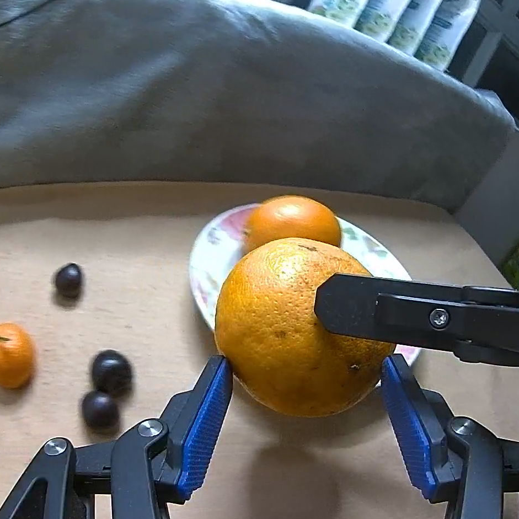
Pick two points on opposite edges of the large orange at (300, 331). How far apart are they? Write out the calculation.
Actual size ≈ 6.8 cm
Edges: (270, 242), (329, 414)
Size in pixels = √((329 − 270)² + (414 − 242)²) = 182 px
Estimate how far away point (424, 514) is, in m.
0.168
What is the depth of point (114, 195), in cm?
25.3
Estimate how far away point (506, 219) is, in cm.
59.5
